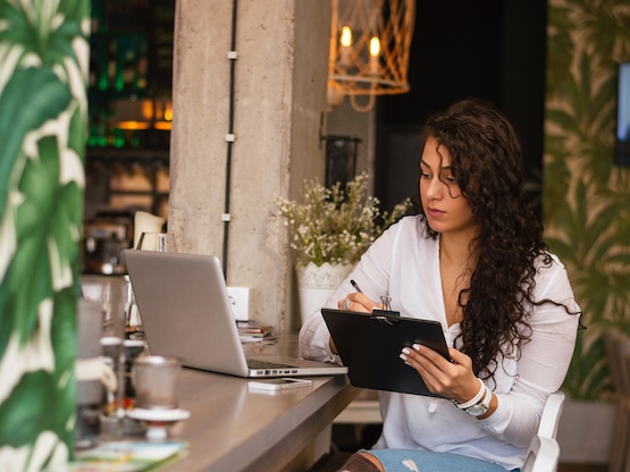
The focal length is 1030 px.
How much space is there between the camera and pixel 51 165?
1.23 meters

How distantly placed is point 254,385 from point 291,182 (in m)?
1.41

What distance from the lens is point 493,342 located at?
2496mm

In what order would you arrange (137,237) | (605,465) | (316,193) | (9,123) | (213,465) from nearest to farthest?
(9,123)
(213,465)
(137,237)
(316,193)
(605,465)

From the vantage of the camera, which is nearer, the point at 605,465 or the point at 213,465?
the point at 213,465

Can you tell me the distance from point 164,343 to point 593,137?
5647 millimetres

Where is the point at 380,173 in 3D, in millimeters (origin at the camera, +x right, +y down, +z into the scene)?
(583, -558, 9153)

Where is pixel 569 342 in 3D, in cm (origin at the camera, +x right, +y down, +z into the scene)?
(62, 26, 250)

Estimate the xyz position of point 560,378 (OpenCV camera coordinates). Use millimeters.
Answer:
(596, 346, 2511)

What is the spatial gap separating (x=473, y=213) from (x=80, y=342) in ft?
4.55

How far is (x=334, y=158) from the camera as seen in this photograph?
4168 millimetres

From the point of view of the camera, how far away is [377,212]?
3647 mm

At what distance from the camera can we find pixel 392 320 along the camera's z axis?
2.20 m

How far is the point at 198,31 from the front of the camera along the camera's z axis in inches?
140

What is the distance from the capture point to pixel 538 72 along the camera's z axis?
27.0 ft

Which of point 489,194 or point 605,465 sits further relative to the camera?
point 605,465

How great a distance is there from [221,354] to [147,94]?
18.0 feet

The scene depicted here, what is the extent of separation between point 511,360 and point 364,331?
0.42 m

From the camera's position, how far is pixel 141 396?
1583mm

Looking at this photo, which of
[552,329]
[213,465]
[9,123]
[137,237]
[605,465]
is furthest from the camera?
[605,465]

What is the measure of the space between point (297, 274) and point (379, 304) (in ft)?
3.00

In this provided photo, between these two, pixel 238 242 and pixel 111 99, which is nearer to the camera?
pixel 238 242

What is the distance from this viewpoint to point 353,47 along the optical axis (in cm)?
598
